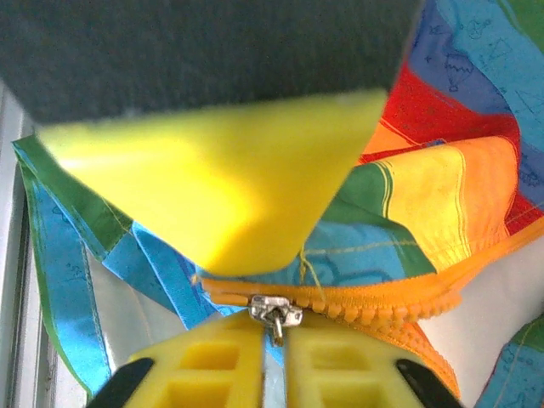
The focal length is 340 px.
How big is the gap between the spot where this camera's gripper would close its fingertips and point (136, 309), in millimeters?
112

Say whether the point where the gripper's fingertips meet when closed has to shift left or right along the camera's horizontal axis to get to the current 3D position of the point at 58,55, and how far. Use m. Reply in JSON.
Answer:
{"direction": "left", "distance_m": 0.022}

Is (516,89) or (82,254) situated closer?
(82,254)

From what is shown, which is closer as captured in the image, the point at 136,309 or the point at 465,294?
the point at 136,309

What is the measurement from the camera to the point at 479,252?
18.0 centimetres

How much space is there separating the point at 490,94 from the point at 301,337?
28.6 cm

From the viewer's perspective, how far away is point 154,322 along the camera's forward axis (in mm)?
177

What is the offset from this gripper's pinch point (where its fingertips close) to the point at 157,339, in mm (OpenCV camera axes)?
(-60, 37, 80)

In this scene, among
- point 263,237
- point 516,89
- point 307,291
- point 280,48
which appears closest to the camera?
point 280,48

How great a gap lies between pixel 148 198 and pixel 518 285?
268 mm

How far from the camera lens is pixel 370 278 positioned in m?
0.091

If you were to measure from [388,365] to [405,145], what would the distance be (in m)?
0.215

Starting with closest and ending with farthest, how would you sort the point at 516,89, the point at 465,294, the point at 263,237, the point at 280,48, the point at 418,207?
the point at 280,48, the point at 263,237, the point at 418,207, the point at 465,294, the point at 516,89

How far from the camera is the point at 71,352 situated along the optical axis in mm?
154

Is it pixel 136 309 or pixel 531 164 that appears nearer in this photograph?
pixel 136 309

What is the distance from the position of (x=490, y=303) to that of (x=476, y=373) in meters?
0.046

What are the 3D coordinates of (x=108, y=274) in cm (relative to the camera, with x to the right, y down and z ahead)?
(-8.7, 3.8, 17.8)

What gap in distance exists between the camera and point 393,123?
255mm

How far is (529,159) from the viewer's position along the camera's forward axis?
255 millimetres

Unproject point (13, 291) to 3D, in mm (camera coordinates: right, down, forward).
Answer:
(-132, 45, 169)

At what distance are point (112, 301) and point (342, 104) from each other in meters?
0.175

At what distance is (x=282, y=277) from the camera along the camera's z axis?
0.085 m

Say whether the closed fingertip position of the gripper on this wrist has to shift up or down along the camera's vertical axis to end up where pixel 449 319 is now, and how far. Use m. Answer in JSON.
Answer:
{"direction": "down", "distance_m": 0.039}

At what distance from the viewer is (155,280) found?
7.07 inches

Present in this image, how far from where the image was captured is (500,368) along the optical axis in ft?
0.666

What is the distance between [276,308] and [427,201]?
0.343ft

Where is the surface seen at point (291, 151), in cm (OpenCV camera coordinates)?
(0.2, -0.6, 3.8)
